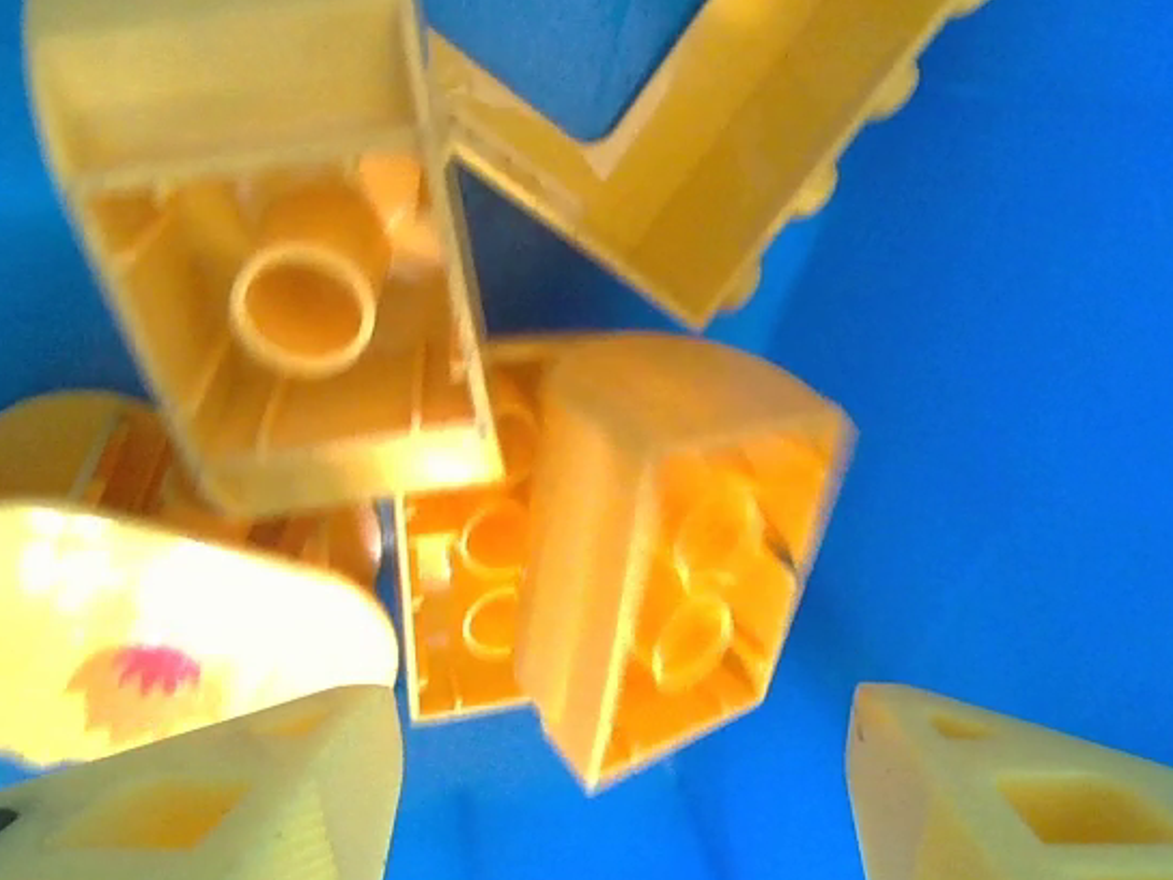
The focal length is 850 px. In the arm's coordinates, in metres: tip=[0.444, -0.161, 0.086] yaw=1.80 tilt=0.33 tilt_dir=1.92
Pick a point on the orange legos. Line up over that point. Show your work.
Orange legos: at (655, 564)
Spot straight below the gripper: (588, 657)
Offset right in the picture: about 0.009 m
Offset up in the picture: about 0.012 m
Picture right, in the arm's axes = (cos(yaw), sin(yaw)) = (cos(1.80), sin(1.80)) = (-0.227, 0.974)
Picture up, in the arm's axes = (-sin(yaw), cos(yaw)) = (-0.974, -0.227)
Move = offset right * picture right + offset up * picture up = 0.009 * (-0.227, 0.974) + 0.012 * (-0.974, -0.227) = (-0.014, 0.006) m
Target = tip + move = (0.444, -0.161) + (-0.014, 0.006) = (0.430, -0.155) m
Distance to move = sqrt((-0.014)^2 + 0.006^2) = 0.015 m
Already lined up (within 0.02 m)? 0.015 < 0.02, so yes
